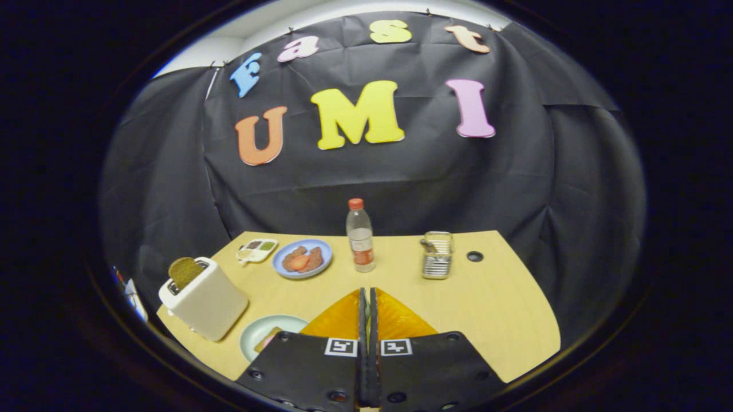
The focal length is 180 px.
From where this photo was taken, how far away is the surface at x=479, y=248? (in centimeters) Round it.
53

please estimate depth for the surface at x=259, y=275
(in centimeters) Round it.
49

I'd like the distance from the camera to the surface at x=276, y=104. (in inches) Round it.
26

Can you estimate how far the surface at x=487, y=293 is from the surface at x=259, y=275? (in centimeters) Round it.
67

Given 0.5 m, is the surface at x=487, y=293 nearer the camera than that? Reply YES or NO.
YES

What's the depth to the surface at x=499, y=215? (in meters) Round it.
0.71

